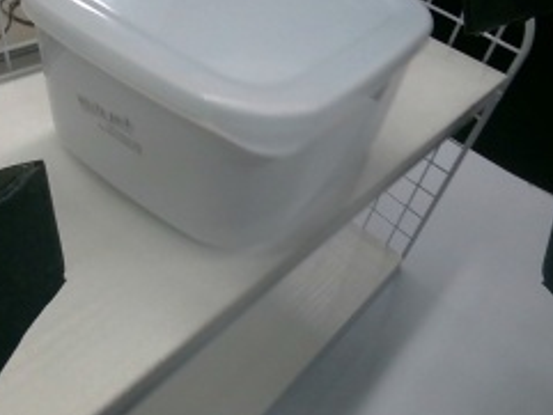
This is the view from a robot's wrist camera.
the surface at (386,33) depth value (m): 0.167
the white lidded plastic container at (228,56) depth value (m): 0.142
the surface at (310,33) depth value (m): 0.162
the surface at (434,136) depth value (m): 0.245
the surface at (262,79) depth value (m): 0.137
